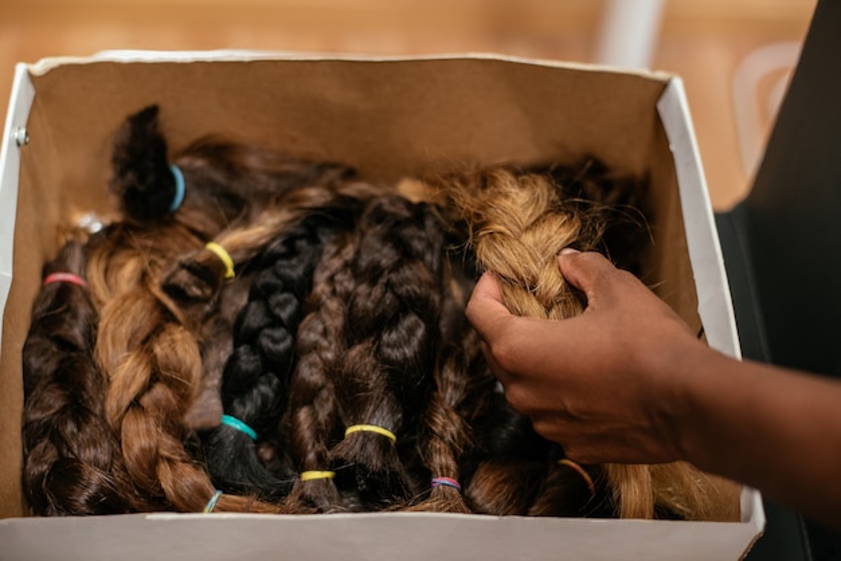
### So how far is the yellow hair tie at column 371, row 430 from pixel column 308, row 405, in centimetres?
~4.5 cm

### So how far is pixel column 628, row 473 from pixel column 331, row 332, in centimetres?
~18.8 cm

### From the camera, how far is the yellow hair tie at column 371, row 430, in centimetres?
~71.6 cm

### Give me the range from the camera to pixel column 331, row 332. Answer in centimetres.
~75.4 cm

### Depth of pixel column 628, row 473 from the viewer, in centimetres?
~70.7 cm

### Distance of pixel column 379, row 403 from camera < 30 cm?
no

